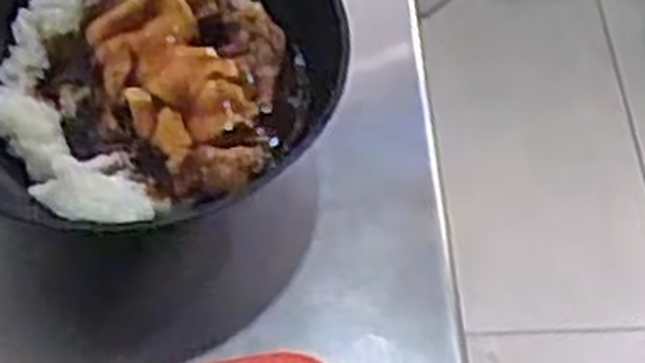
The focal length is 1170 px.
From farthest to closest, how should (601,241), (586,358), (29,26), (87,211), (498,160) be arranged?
(498,160), (601,241), (586,358), (29,26), (87,211)

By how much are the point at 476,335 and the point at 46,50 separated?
0.96 m

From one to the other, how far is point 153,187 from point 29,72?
0.09 m

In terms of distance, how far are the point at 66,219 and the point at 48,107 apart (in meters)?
0.06

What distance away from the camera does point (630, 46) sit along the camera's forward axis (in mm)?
1638

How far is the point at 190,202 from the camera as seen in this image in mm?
465

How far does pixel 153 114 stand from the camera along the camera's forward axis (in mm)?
489

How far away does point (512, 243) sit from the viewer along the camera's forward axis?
1.53 meters

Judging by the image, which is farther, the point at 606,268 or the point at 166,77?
the point at 606,268

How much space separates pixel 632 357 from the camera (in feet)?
4.50

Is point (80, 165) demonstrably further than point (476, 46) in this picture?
No

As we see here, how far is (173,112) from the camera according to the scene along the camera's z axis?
0.49 m

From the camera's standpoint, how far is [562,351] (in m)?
1.38

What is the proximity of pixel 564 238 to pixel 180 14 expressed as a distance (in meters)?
1.12

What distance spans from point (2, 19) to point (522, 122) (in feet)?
4.13

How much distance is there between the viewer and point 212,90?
1.601 feet

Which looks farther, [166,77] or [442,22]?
[442,22]

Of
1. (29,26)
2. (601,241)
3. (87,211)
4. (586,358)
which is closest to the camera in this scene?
(87,211)

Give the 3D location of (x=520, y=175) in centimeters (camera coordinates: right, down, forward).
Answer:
(28.0, -0.9, 166.4)

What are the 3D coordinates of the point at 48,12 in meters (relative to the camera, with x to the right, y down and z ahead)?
(-0.122, -0.075, 0.520)

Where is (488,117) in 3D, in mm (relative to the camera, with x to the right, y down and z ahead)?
(239, -92, 1691)

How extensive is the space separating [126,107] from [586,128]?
51.62 inches

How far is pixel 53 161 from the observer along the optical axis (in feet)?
1.58
